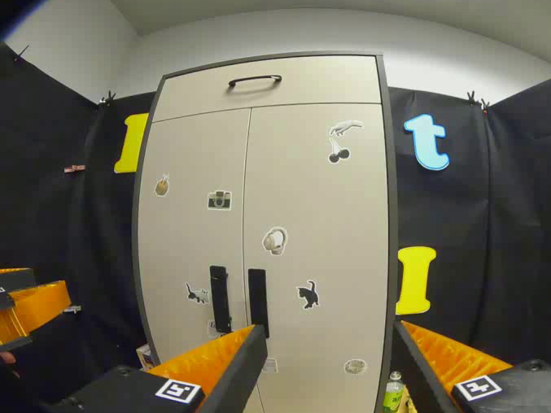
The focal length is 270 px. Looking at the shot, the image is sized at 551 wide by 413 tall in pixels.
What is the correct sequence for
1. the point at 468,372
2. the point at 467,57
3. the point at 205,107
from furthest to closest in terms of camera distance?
the point at 467,57, the point at 205,107, the point at 468,372

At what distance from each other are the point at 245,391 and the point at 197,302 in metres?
0.43

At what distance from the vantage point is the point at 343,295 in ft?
1.36

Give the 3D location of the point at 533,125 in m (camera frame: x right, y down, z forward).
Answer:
(0.892, -0.348, 0.541)

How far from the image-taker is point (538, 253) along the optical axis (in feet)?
1.61

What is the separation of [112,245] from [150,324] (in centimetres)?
61.9

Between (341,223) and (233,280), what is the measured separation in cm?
23.0

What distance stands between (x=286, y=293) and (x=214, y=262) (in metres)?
0.15

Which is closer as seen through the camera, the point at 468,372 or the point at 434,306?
the point at 468,372

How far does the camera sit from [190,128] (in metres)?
0.54

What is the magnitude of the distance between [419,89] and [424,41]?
2.004 feet

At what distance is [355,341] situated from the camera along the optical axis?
39.9 centimetres

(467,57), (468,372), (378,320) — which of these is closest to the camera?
(468,372)

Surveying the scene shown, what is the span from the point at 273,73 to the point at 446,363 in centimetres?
60.2

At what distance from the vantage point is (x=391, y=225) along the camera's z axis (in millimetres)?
404

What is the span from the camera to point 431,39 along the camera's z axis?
1.19 meters

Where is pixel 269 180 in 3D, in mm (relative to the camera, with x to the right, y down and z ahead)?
(-11, -52, 472)

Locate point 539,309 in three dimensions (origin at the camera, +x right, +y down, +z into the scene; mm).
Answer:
(783, 371, 425)

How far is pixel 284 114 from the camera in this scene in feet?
1.59

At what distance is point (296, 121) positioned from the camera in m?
0.48

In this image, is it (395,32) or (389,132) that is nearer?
(389,132)

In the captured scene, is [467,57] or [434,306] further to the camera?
[467,57]

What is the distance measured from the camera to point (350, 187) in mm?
432
